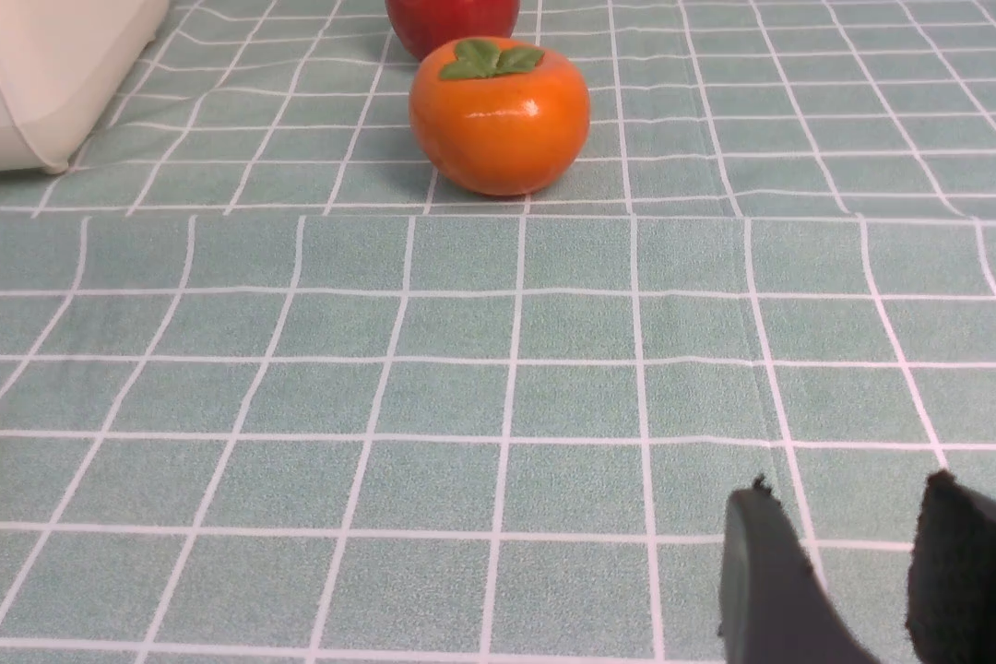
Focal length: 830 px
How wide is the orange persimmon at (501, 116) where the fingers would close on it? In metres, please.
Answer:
It measures about 0.083 m.
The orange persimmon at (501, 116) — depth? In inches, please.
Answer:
The camera is 14.3 in from the orange persimmon at (501, 116).
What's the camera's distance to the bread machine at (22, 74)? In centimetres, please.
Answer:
Looks like 38.4 cm.
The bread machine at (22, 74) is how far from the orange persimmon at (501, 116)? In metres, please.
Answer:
That's roughly 0.222 m.
